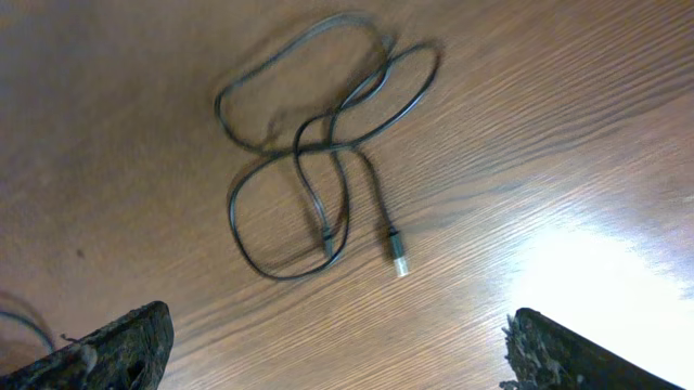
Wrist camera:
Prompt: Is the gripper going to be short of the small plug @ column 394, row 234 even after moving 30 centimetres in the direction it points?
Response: No

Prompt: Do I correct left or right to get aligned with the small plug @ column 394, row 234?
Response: right

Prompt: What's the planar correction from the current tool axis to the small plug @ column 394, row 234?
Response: 3.4 centimetres right, then 5.5 centimetres down

